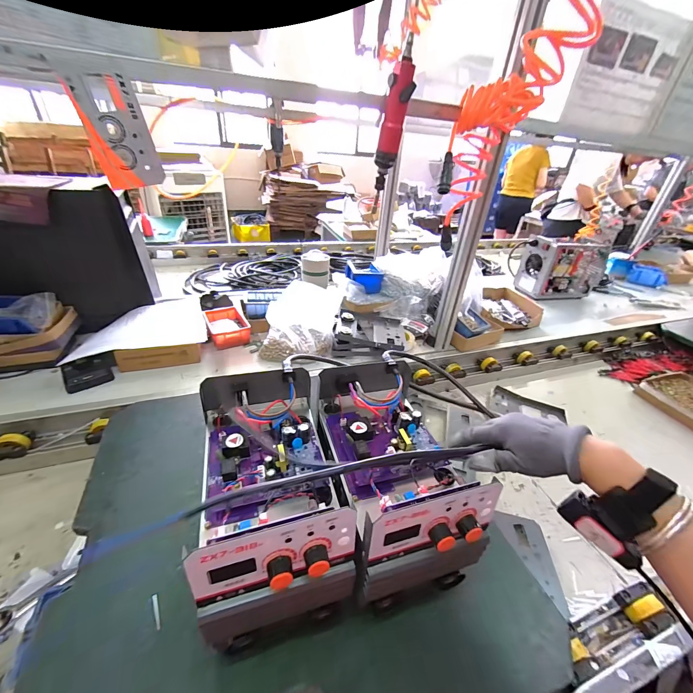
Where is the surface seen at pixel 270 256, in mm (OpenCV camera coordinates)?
(-378, -449, 1591)

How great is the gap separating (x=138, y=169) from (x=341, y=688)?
0.707 m

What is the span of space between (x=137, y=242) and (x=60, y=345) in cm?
30.6

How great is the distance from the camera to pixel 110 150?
46.0cm

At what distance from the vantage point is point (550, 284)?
1.310 m

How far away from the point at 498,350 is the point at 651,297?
1048 millimetres

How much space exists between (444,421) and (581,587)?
377 millimetres

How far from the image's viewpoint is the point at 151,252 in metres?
1.476

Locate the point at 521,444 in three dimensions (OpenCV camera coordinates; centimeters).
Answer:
(18.9, 10.6, 34.6)

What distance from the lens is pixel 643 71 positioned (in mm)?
652

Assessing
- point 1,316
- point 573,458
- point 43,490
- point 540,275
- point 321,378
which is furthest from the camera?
point 540,275

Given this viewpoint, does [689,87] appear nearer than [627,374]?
Yes

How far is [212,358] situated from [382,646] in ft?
2.203

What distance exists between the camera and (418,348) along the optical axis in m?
0.914

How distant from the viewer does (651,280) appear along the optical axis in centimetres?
156.2

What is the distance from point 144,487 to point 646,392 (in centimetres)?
129.4

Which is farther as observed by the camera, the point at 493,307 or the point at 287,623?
the point at 493,307

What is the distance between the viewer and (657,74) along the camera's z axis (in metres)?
0.660

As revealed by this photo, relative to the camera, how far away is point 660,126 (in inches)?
29.21

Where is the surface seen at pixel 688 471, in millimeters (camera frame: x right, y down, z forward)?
(755, 277, 708)

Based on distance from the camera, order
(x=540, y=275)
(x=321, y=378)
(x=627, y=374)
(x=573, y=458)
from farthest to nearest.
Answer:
1. (x=540, y=275)
2. (x=627, y=374)
3. (x=321, y=378)
4. (x=573, y=458)

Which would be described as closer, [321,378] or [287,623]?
[287,623]

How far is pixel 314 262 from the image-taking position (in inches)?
41.73
